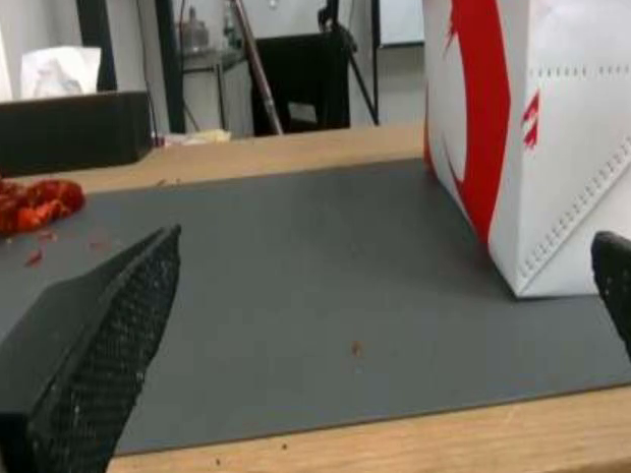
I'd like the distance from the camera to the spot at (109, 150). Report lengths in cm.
Roughly 71.6 cm.

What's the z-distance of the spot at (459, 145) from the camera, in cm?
33.9 cm from the camera.

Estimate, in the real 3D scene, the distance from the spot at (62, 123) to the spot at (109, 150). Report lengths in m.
Just about 0.066 m.

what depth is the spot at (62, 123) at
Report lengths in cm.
Depth: 70.3 cm.

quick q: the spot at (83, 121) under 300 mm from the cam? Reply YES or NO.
NO.

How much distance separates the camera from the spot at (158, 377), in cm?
I'd estimate 25.6 cm.

